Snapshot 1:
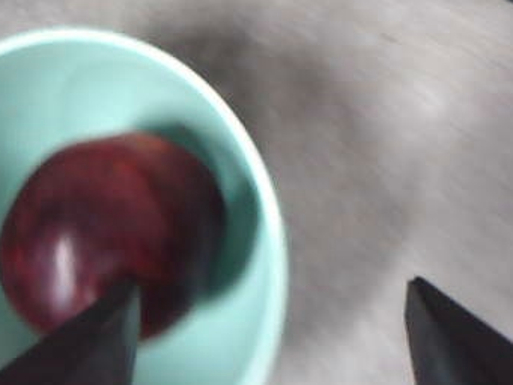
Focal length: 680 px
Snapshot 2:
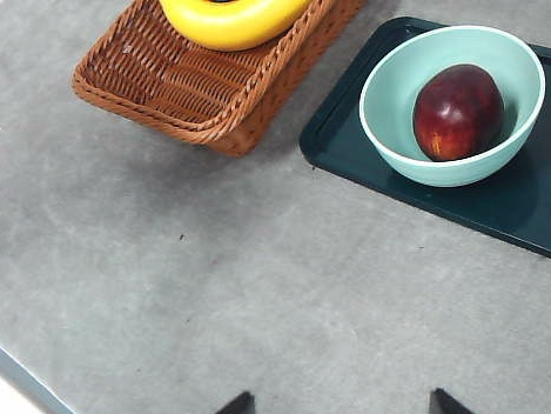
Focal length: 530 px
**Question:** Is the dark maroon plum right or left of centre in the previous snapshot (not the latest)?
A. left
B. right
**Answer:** A

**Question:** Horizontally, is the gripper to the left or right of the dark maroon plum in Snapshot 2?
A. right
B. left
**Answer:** B

